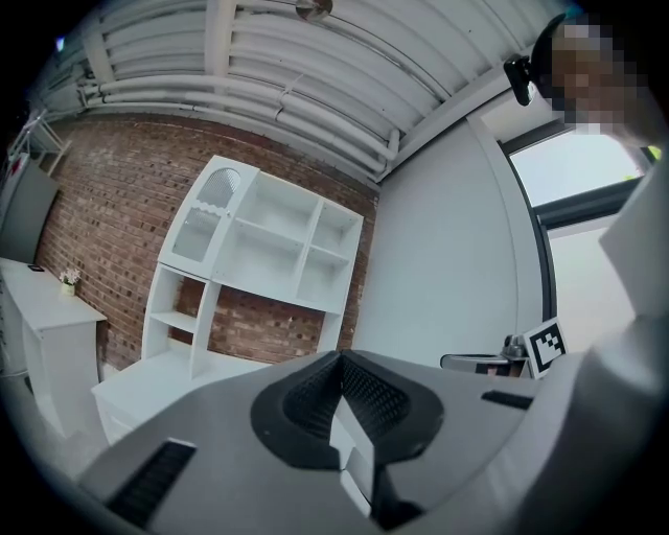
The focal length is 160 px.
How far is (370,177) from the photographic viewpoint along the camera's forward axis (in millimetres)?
1313

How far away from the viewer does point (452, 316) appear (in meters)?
0.591

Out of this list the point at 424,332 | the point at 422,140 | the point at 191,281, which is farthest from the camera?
the point at 422,140

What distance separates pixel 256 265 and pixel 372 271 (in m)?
0.863

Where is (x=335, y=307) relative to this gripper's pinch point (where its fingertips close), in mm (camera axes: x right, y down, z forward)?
(-12, 165, 763)

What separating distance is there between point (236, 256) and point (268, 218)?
317 millimetres

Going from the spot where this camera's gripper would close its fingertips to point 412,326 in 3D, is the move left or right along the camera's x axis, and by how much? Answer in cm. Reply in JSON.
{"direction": "right", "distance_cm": 40.5}

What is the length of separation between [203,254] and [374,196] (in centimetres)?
153.3

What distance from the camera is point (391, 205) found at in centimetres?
129.4

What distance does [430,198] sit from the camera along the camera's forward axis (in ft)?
2.966

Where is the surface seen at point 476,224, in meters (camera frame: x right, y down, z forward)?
(0.667, -0.215, 0.585)

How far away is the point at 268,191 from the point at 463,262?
1158 millimetres

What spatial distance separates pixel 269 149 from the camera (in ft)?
3.613

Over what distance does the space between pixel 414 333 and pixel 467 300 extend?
32.2 centimetres

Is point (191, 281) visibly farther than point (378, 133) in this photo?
No

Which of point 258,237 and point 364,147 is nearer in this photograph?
point 258,237

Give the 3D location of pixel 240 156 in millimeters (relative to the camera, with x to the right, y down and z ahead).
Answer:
(-767, -917, 994)

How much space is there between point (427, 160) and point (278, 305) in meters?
1.578

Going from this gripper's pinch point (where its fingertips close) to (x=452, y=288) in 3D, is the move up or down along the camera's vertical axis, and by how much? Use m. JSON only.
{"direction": "down", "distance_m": 0.039}

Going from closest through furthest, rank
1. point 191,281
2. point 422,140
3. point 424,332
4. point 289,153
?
point 424,332 < point 191,281 < point 422,140 < point 289,153

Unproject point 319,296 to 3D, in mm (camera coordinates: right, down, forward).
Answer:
(-113, 186, 1062)

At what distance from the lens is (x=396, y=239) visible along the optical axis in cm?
110.9

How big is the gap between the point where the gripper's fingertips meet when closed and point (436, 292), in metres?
0.780

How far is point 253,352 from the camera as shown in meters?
0.895

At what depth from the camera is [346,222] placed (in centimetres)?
106.5

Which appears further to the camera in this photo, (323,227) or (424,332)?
(323,227)

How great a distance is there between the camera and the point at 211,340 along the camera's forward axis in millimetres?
794
